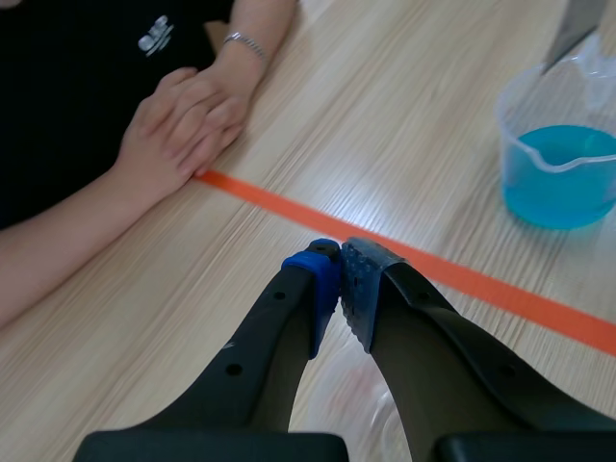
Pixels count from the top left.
Of the two, the point at x=537, y=391 and the point at x=368, y=92, which is closest to the camera?
Answer:
point at x=537, y=391
In three-dimensional space, how far apart are the point at x=368, y=92 and the point at x=527, y=230? Measure in cm. A rough figure will do. Just the number.
Answer:
24
I want to know how far the point at x=527, y=230 is from the camera. Measure in cm. A rough figure will do. Just the number.
Answer:
28
Let me know the depth of the point at x=507, y=141. Measure in cm. A rough figure will do. Just the number.
Answer:
24
Report the depth value at the point at x=215, y=93. Measure in cm. A rough figure will do. Just the number.
Answer:
42
Which is further off, the point at x=73, y=403 or the point at x=386, y=445?
Answer:
point at x=73, y=403
